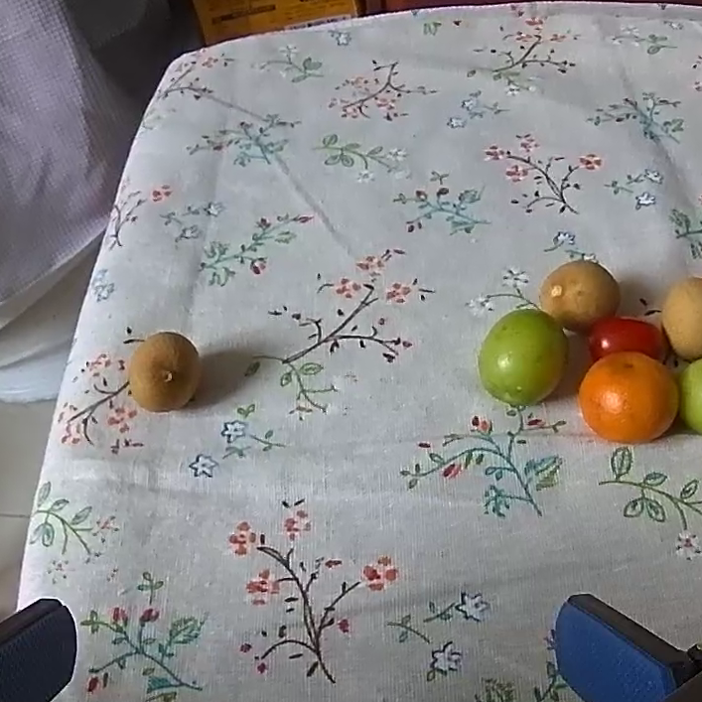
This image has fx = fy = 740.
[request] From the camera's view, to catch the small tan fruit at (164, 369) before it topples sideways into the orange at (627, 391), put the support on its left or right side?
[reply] Right.
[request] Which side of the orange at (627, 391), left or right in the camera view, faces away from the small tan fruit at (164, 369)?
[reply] Right.
